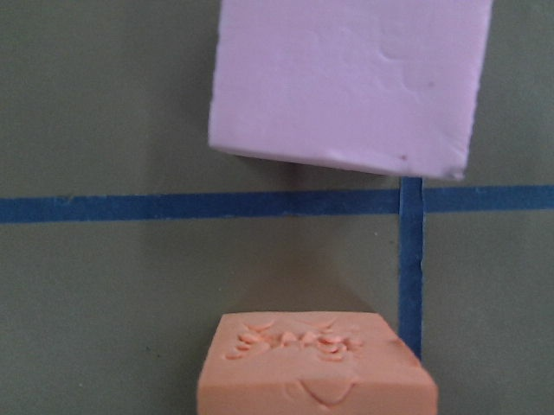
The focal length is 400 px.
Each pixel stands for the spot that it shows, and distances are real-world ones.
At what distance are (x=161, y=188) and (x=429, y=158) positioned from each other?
99mm

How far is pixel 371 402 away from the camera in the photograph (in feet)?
0.328

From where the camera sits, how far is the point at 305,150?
3.72 inches

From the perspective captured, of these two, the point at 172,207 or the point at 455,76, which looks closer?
the point at 455,76

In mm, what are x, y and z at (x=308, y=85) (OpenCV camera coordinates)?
(7, -29, 93)

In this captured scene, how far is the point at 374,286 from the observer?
6.30 inches

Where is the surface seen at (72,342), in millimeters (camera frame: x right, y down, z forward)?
(-81, 53, 160)

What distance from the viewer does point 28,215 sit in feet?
0.503

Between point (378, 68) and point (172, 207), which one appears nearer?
point (378, 68)

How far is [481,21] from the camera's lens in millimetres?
93

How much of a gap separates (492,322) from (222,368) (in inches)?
4.57

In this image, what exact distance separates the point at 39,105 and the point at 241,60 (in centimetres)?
9.9

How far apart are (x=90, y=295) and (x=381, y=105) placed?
13.0 centimetres

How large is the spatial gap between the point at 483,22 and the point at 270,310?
11.9 centimetres

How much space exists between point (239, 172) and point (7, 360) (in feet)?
0.394

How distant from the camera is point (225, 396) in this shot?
0.325 feet

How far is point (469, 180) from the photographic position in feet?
0.513

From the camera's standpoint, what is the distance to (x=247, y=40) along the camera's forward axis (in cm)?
9.2

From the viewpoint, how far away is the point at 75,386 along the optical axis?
0.162 m

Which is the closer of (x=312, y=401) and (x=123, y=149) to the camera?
(x=312, y=401)

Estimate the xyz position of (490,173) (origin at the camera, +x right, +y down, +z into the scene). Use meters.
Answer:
(0.083, -0.014, 0.156)
